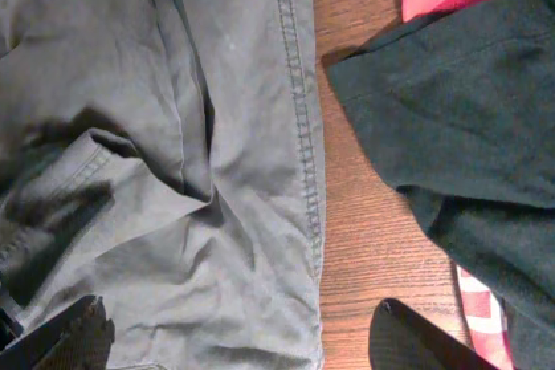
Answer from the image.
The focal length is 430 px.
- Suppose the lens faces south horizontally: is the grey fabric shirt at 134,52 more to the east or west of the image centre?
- East
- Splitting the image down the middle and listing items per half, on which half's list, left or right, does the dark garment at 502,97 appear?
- Right
